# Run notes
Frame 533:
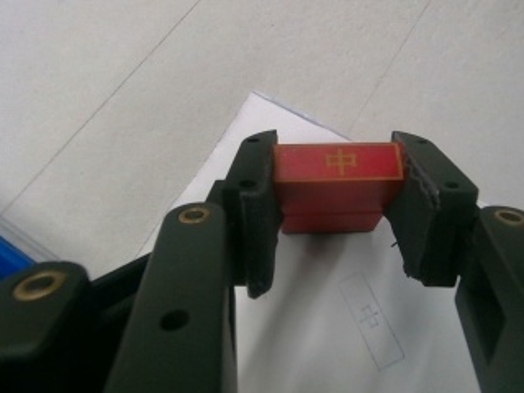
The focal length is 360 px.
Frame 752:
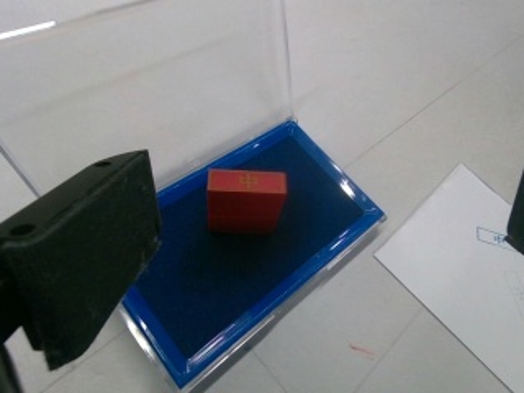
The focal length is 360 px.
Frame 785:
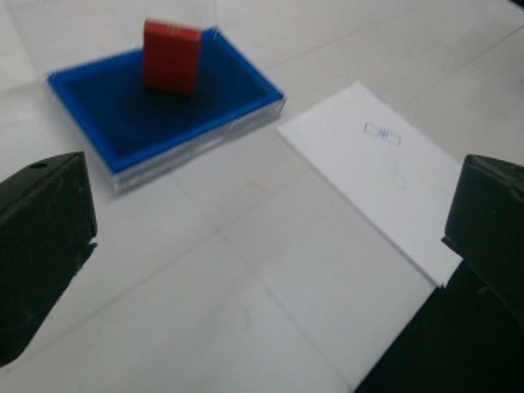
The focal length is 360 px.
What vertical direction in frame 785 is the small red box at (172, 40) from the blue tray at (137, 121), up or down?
Up

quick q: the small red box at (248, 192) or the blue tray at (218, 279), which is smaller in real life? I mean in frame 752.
The small red box

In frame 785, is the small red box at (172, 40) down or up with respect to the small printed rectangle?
Up

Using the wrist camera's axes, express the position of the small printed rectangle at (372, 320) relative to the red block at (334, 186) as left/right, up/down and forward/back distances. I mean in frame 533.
Right: 1.4 centimetres / down: 4.3 centimetres / forward: 1.8 centimetres

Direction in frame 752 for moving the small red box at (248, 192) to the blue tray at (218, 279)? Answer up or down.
Down

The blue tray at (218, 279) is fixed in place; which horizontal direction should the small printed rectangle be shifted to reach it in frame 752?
Left

